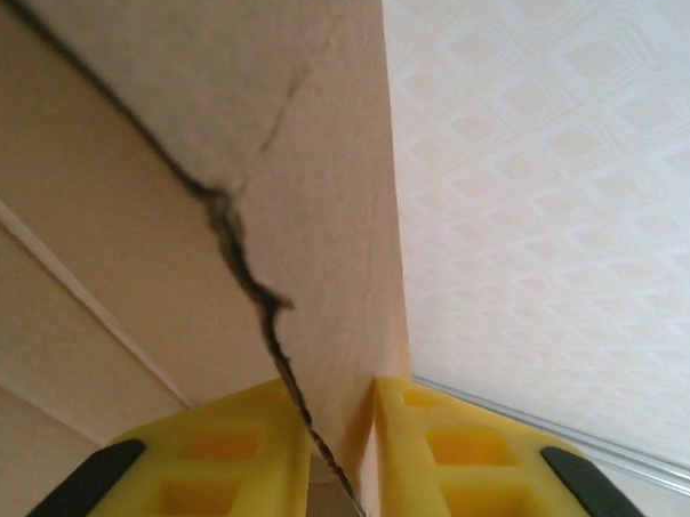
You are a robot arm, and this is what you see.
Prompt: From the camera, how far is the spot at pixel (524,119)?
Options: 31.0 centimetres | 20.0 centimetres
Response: 31.0 centimetres

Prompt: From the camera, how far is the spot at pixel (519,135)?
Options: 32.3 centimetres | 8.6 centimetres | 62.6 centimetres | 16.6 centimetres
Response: 32.3 centimetres

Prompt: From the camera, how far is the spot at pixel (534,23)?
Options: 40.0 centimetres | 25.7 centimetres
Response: 25.7 centimetres

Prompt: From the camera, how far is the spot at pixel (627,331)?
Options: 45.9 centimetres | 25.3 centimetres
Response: 45.9 centimetres

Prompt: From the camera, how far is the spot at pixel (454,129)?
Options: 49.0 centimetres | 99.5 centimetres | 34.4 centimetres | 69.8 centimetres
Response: 34.4 centimetres

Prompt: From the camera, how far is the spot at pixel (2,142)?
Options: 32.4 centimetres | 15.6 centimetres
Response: 15.6 centimetres

